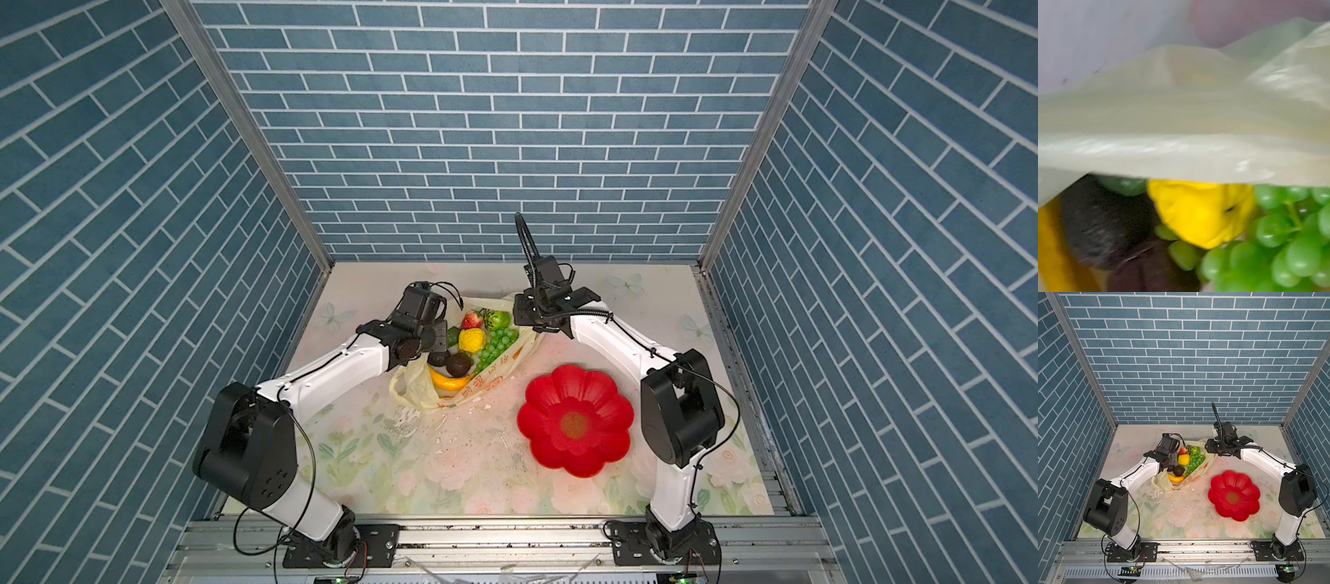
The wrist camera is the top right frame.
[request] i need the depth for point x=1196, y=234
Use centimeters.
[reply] ~25.1 cm
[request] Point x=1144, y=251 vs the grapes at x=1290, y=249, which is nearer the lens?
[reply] the grapes at x=1290, y=249
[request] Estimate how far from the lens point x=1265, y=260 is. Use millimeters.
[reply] ~227 mm
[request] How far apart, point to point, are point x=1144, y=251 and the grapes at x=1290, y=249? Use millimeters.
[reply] ~120 mm
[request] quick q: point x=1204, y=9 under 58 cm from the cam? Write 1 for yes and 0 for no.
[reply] 1
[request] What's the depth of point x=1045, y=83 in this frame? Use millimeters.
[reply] ~462 mm
